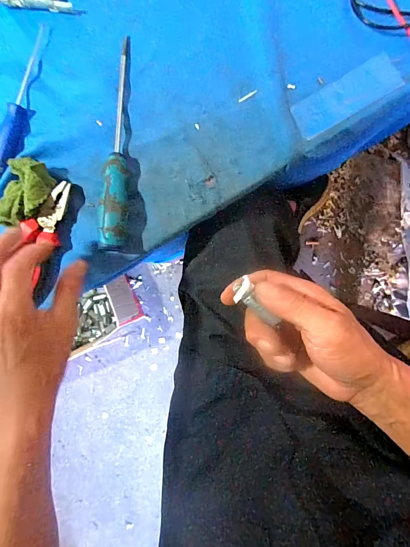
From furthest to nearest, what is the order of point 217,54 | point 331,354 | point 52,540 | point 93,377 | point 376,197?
point 93,377 → point 376,197 → point 217,54 → point 52,540 → point 331,354

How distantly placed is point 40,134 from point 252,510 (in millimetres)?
487

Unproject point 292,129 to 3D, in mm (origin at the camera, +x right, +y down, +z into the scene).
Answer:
(95, -156, 337)

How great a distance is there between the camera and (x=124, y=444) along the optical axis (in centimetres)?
104.8

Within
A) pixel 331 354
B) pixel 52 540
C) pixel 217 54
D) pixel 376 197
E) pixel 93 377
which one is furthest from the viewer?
pixel 93 377

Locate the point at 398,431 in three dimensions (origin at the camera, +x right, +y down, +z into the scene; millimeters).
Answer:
(162, 131, 269)

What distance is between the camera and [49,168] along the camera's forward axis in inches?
15.06

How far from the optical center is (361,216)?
2.962 feet

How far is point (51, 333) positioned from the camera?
0.304m

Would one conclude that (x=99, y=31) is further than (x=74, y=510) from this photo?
No

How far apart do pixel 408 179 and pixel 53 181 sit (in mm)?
838

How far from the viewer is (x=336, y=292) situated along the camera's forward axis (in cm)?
93.5

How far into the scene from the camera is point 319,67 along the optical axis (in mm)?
330

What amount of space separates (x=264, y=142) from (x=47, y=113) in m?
0.267

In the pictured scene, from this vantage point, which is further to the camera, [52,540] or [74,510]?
[74,510]

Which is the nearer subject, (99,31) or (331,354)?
(331,354)

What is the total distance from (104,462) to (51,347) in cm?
94.0

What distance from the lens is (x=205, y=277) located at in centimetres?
40.1

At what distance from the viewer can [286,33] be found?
0.337m

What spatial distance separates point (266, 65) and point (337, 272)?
0.712m

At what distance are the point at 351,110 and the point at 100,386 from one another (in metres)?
1.041

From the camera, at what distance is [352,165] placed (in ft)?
2.984

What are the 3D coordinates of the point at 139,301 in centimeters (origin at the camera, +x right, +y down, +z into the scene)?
(-20.8, 8.7, 105.8)
